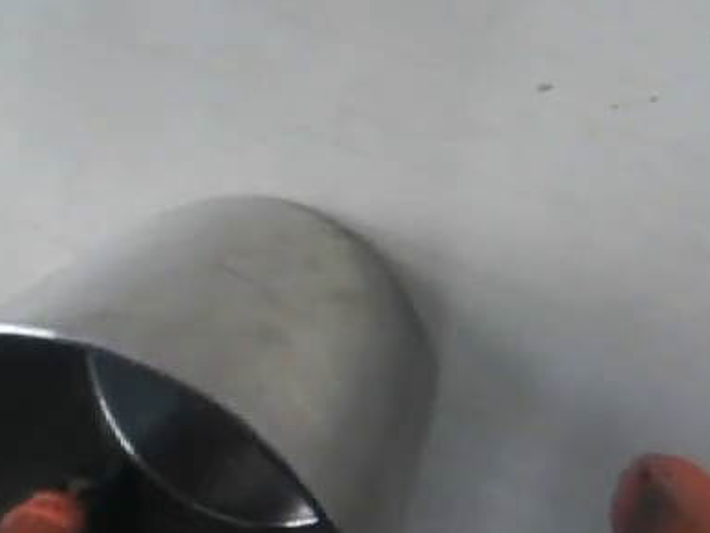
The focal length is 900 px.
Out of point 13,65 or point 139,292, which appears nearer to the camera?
point 139,292

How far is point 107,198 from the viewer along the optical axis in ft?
0.627

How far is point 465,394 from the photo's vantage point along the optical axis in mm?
184

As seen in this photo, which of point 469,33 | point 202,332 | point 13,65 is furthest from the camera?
point 13,65

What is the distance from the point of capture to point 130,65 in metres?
0.181

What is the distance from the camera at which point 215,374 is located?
115 millimetres

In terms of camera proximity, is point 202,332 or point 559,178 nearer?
point 202,332

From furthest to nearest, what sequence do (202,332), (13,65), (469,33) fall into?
(13,65), (469,33), (202,332)

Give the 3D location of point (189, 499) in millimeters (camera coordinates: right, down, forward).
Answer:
(-37, 52, 201)

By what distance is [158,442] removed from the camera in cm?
20.2

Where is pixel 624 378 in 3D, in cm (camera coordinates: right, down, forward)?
(5.3, 2.2, 17.5)

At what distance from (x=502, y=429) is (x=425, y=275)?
0.119ft

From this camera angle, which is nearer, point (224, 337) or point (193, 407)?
point (224, 337)

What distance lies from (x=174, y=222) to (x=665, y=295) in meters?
0.093

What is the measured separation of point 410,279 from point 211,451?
0.197 ft

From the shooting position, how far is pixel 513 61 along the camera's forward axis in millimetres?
164

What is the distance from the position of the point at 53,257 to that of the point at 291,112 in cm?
6.3

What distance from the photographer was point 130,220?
0.191 metres

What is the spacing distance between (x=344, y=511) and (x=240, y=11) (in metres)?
0.100

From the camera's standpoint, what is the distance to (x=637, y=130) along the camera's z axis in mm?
161

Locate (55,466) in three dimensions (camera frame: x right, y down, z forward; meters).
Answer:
(-0.060, 0.040, 0.184)

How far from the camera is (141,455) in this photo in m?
0.204

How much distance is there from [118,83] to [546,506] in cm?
12.3
